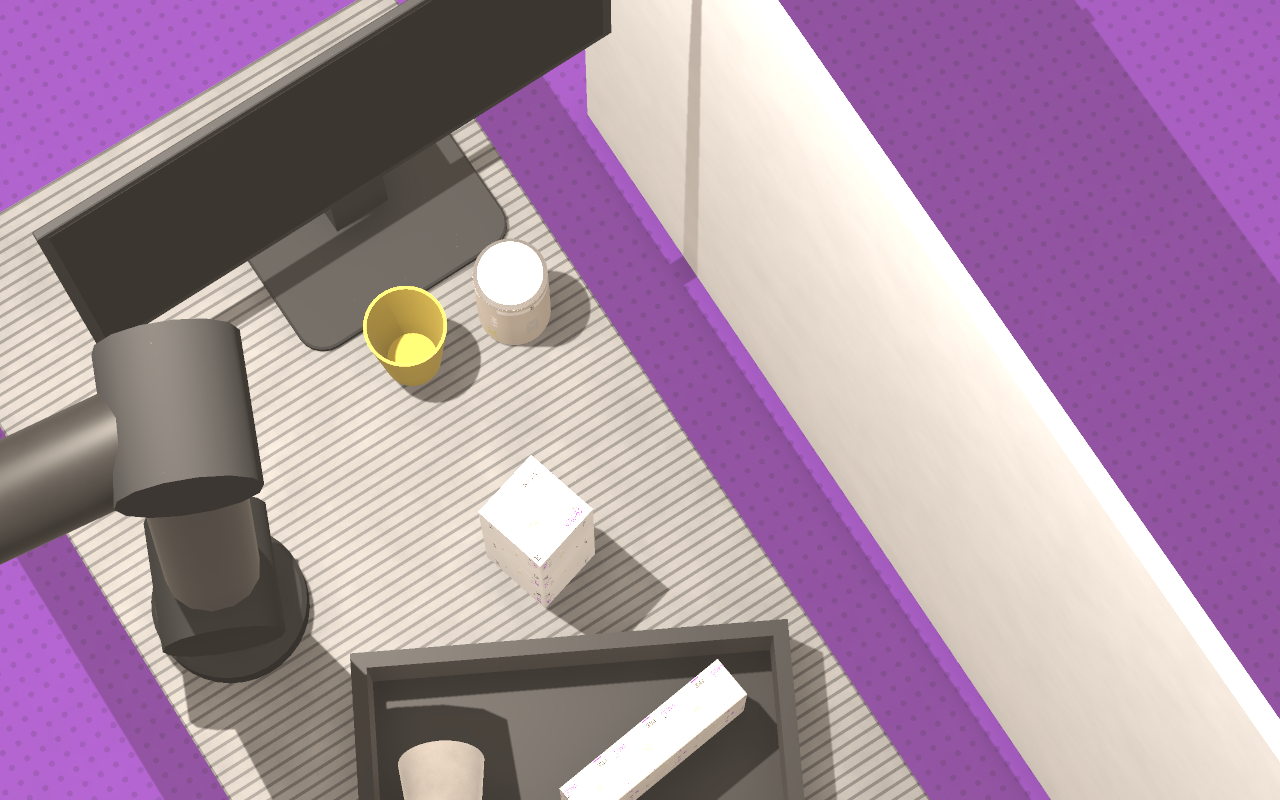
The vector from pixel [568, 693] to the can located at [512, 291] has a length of 0.36 m.
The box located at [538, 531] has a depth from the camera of 2.78 m.
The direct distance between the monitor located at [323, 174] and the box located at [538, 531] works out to 0.36 m.
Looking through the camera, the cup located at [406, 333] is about 3.01 m away.
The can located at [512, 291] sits 2.90 m from the camera.
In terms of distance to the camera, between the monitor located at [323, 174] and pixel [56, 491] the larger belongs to the monitor located at [323, 174].
